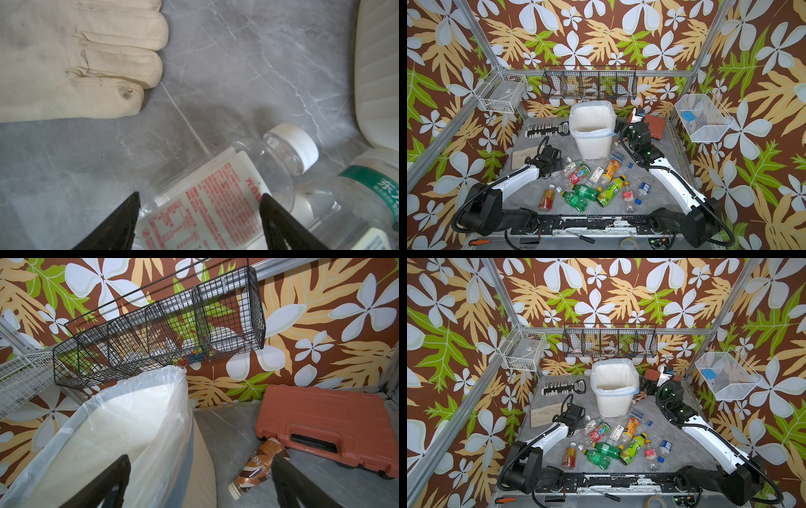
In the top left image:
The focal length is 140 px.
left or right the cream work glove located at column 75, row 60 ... Left
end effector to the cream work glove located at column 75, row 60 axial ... 8.6 centimeters
